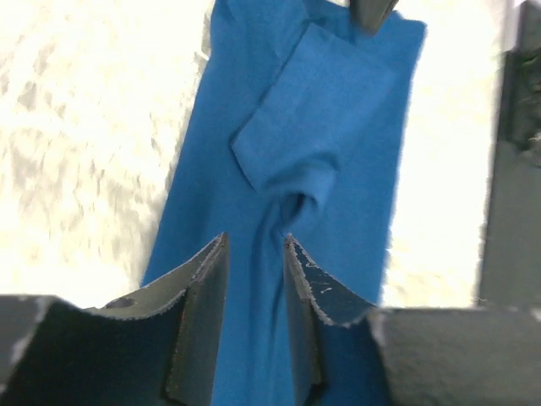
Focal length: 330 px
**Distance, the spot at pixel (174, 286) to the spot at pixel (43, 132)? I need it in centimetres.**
Roughly 20.3 centimeters

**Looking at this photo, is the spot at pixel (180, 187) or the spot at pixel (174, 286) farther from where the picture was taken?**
The spot at pixel (180, 187)

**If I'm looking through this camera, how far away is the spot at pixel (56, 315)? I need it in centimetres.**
Roughly 3.8 centimeters

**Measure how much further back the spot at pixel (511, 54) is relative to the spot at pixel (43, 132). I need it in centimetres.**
Roughly 17.8 centimeters

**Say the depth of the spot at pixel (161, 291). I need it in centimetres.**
Roughly 8.4 centimeters

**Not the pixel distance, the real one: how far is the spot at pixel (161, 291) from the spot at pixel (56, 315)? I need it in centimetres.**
Roughly 4.7 centimeters

